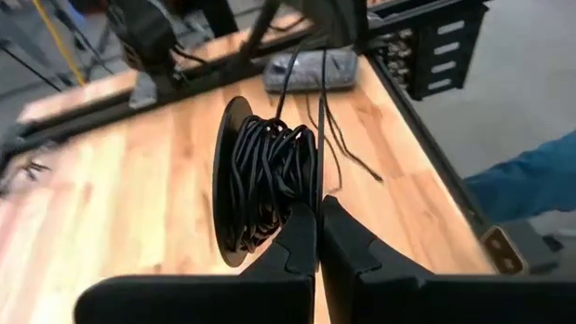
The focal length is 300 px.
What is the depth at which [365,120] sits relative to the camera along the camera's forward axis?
44.4 cm

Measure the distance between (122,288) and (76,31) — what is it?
11.103 ft

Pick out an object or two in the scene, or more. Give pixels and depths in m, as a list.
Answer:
- small round dark puck [227,180]: 0.117 m
- thick coil [266,185]: 0.116 m

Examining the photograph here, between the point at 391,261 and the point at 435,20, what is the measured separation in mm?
601

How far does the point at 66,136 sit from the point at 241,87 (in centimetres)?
36.7

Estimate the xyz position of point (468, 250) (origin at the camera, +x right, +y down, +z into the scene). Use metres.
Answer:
(0.184, 0.091, 0.305)

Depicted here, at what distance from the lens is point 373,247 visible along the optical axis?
0.230 ft

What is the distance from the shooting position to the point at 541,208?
0.584m

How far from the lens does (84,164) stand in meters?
0.539

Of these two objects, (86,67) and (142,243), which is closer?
(142,243)

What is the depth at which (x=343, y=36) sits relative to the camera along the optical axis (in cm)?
17.6

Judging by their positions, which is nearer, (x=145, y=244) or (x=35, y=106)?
(x=145, y=244)

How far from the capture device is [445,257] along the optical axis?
1.006 feet

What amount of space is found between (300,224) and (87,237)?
468mm

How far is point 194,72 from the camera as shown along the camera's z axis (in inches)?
23.34

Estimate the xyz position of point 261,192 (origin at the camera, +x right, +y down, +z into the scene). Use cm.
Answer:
(-1.0, 1.2, 11.7)

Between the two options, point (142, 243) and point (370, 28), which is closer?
point (142, 243)

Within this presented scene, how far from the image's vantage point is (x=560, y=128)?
113.7 cm
